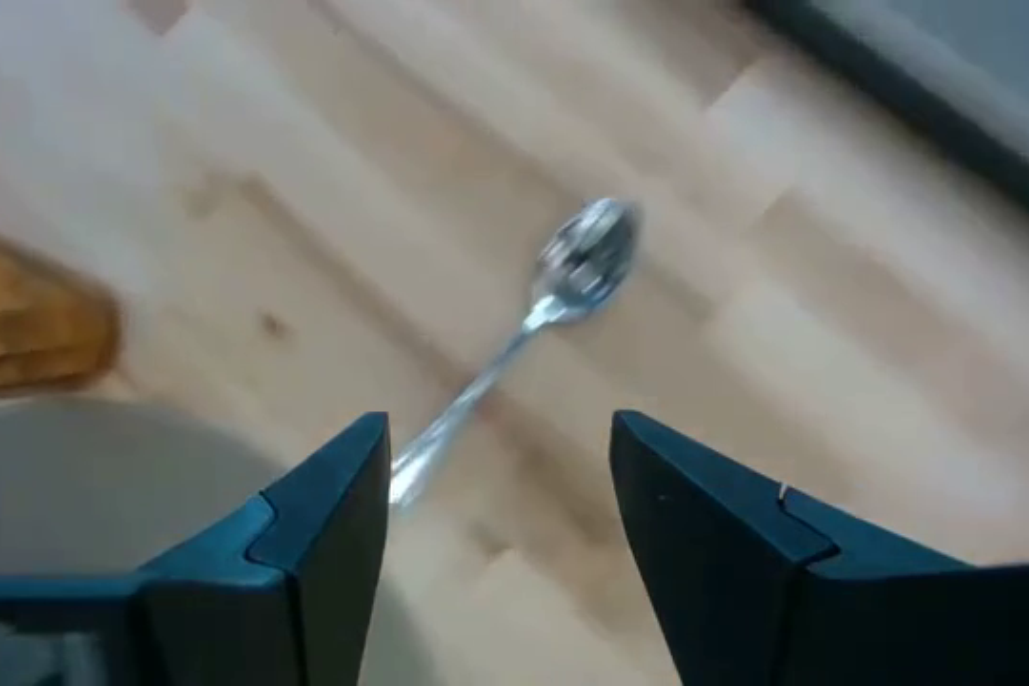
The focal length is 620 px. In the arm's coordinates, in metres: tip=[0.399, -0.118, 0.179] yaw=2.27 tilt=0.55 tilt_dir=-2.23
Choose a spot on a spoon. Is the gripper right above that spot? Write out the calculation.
Spoon: at (584, 260)
Spot straight below the gripper: (531, 449)
Error right in the picture ≈ 0.026 m
Error up in the picture ≈ 0.085 m
Picture right, in the arm's axes = (cos(yaw), sin(yaw)) = (cos(2.27), sin(2.27)) = (-0.644, 0.765)
Picture up, in the arm's axes = (-sin(yaw), cos(yaw)) = (-0.765, -0.644)
Move = error right * picture right + error up * picture up = 0.026 * (-0.644, 0.765) + 0.085 * (-0.765, -0.644) = (-0.082, -0.035) m
New position = tip + move = (0.399, -0.118) + (-0.082, -0.035) = (0.317, -0.153) m
Length of the move = sqrt((-0.082)^2 + (-0.035)^2) = 0.089 m
Lined up (within 0.02 m)? 0.089 >= 0.02, so no
